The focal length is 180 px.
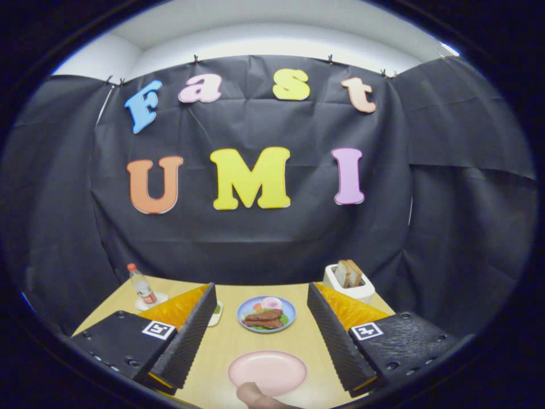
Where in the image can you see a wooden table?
[224,346]

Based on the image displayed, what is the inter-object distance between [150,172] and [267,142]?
57.5cm

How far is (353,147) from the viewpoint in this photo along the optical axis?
0.794 metres

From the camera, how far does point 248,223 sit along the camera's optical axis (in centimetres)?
78.4

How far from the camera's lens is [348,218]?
0.828 metres

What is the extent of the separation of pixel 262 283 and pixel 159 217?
2.016ft

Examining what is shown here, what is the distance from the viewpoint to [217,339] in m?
0.369

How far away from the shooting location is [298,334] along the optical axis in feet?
1.363

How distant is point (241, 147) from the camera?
75.9 centimetres

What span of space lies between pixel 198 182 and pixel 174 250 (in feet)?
1.283

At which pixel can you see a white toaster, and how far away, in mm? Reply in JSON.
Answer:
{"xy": [360, 292], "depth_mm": 414}

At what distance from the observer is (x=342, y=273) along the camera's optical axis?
1.718 feet

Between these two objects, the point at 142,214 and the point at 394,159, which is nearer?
the point at 142,214

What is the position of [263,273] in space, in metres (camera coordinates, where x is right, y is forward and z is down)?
(-0.041, 0.810, 0.374)

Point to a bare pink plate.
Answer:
(268, 370)

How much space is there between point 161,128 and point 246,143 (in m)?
0.451

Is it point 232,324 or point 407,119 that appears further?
point 407,119

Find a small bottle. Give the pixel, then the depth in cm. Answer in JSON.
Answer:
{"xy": [141, 285], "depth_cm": 41.6}

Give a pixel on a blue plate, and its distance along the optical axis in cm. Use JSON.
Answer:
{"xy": [243, 312], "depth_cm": 50.2}

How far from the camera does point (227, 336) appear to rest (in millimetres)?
394

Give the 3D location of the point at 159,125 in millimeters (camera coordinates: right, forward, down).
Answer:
(-561, 697, -458)
